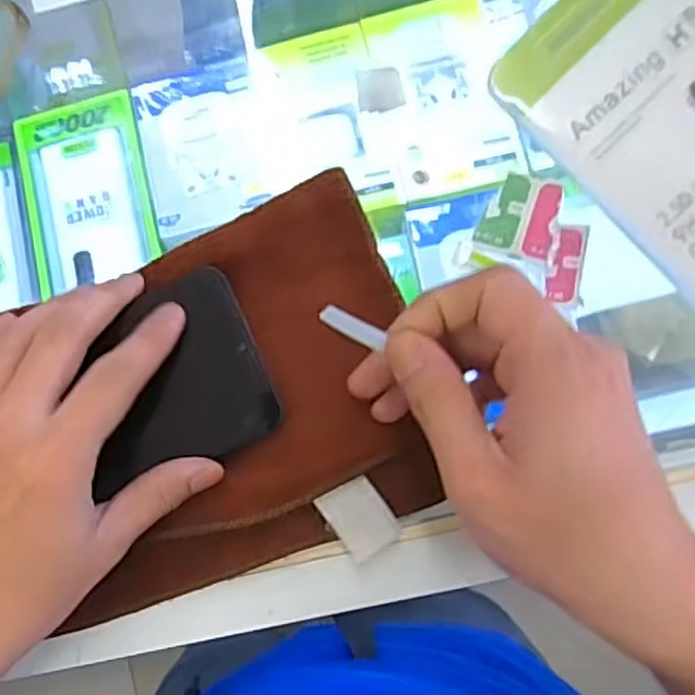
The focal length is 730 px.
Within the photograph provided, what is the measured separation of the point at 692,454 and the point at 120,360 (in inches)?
9.83

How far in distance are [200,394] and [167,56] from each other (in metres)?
0.41

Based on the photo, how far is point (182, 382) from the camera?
30.7 centimetres

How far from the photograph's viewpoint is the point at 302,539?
12.24 inches

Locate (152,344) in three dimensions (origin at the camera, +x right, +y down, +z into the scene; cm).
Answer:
(-7.9, -0.1, 28.8)

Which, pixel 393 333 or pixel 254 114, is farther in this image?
pixel 254 114

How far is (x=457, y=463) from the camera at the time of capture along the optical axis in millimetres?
261

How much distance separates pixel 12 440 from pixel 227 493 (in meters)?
0.10

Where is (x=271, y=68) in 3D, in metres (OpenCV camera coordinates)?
(-0.066, -0.220, 0.622)

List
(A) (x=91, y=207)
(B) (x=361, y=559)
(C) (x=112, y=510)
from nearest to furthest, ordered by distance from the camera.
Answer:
1. (C) (x=112, y=510)
2. (B) (x=361, y=559)
3. (A) (x=91, y=207)

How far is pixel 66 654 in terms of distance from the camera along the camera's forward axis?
30.1 cm

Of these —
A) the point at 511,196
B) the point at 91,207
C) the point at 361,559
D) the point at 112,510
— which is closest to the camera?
the point at 112,510

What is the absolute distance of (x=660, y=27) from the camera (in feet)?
1.16

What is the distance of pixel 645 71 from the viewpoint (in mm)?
353

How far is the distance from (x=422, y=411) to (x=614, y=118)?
16.4 centimetres

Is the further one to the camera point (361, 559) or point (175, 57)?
point (175, 57)

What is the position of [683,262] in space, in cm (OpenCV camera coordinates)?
(13.8, -3.2, 34.5)

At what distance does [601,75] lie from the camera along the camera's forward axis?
0.35 meters

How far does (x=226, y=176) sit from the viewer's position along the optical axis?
0.59 m

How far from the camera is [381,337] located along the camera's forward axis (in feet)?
0.92

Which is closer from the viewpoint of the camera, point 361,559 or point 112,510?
point 112,510

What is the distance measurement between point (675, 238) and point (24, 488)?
286mm

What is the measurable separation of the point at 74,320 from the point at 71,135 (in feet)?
1.26
